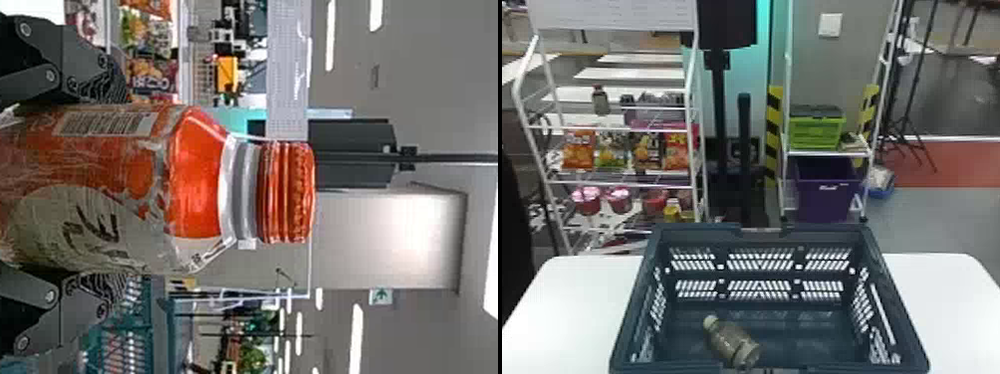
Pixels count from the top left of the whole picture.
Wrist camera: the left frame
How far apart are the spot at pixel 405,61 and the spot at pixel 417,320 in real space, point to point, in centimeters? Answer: 253.8
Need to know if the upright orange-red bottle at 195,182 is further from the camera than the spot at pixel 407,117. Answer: No.
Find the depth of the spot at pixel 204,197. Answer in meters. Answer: 0.118
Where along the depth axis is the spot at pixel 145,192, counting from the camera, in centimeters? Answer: 11.3
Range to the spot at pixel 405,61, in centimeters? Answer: 343.1
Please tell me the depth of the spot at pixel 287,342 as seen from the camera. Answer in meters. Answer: 7.218
